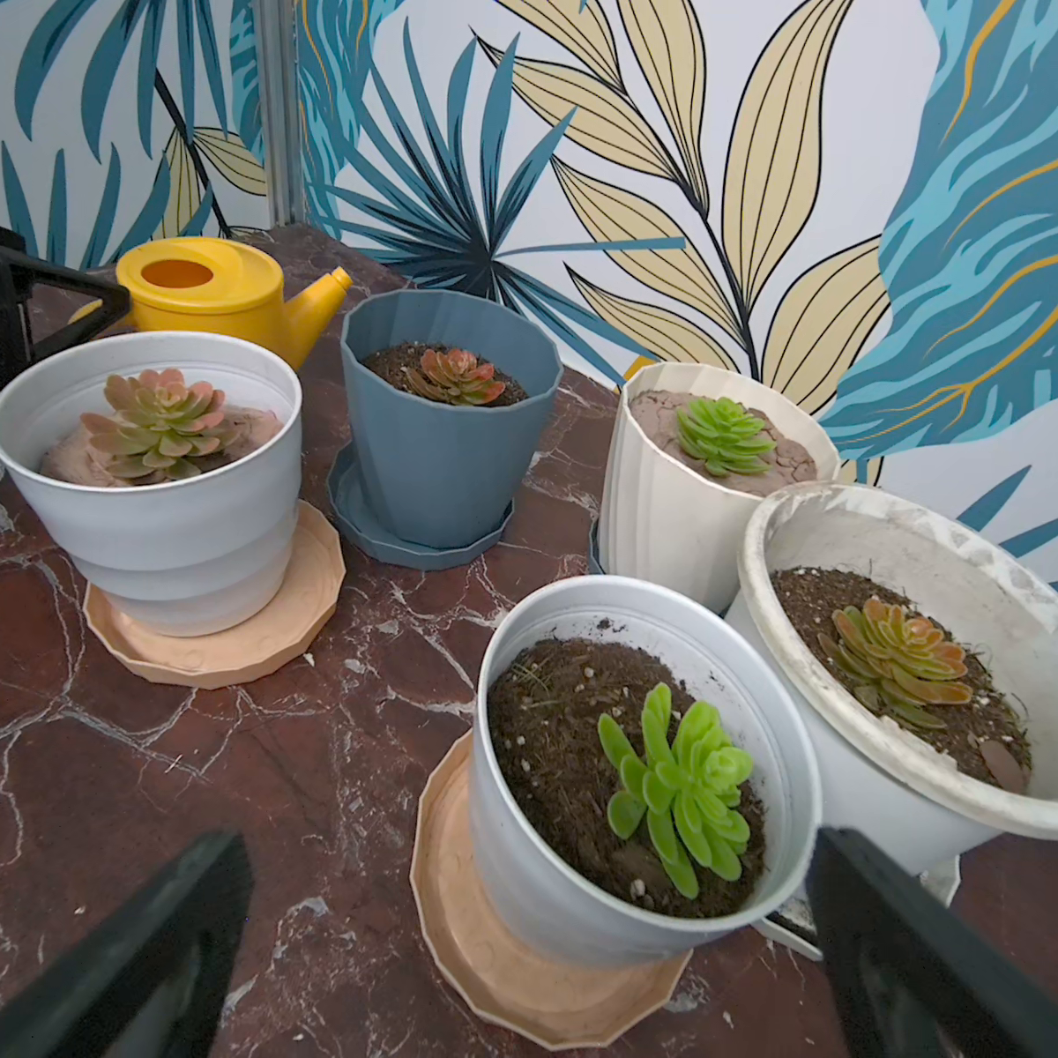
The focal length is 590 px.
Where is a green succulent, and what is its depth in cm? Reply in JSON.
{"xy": [685, 784], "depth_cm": 20.8}
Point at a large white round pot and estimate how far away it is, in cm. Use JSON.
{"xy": [897, 791], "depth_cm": 21.7}
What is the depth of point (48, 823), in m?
0.261
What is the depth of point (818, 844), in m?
0.096
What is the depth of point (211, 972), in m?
0.085
